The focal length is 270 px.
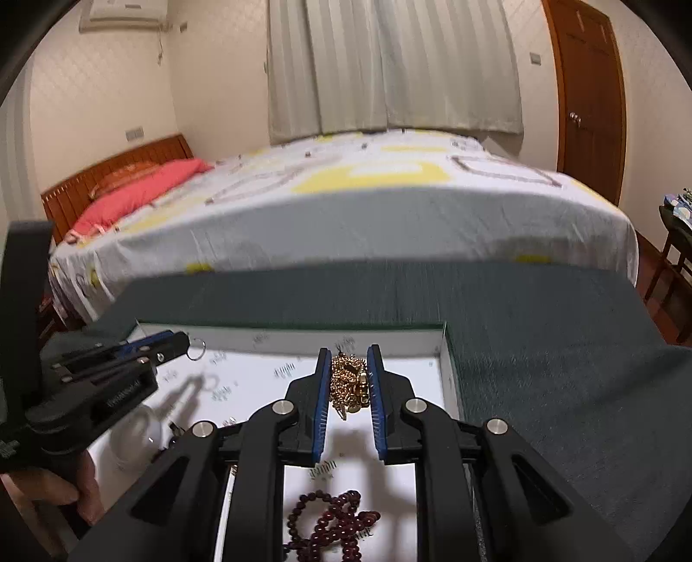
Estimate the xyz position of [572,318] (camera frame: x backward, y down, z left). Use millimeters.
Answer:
(-203, 29, -232)

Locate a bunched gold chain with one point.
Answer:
[348, 381]

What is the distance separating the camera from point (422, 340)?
0.190 metres

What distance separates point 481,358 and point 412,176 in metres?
0.299

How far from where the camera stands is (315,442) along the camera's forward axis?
0.064m

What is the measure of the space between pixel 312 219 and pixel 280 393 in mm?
260

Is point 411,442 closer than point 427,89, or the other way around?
point 411,442

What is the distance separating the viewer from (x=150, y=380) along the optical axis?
10.7cm

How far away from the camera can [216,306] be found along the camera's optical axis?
1.071 feet

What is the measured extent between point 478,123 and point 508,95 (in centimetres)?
32.6

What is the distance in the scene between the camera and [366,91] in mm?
1272

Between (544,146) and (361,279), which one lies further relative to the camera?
(544,146)

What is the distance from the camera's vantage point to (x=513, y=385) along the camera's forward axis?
16.3 cm

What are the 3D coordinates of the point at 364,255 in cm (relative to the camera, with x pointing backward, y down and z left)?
(-37.4, -5.0, -2.1)

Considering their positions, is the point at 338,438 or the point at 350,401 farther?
the point at 338,438

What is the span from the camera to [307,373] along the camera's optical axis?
0.202 meters

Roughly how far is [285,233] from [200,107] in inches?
79.81

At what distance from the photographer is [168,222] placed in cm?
46.6
